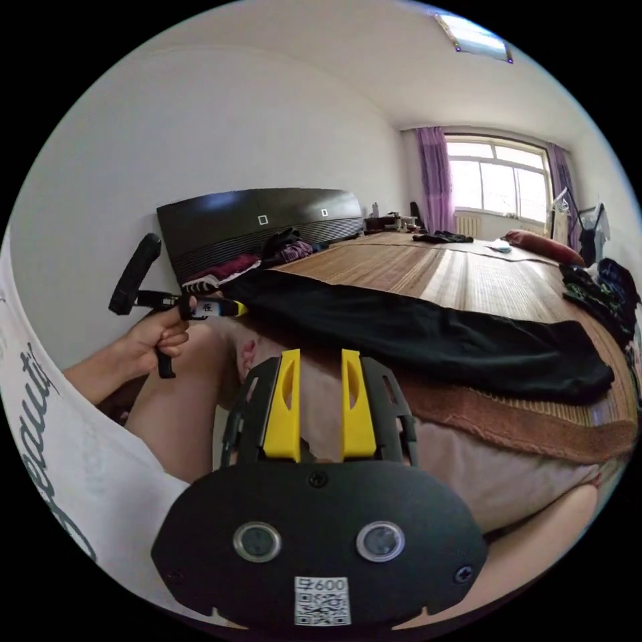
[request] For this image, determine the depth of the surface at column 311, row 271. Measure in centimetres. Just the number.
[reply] 99.6
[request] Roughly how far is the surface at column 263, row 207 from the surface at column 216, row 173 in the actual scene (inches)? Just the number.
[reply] 22.3
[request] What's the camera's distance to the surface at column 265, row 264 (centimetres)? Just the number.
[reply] 136.4
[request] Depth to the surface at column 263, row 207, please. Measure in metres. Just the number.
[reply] 1.558
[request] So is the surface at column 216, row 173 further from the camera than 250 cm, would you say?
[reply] no
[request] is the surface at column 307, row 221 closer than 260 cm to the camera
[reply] yes
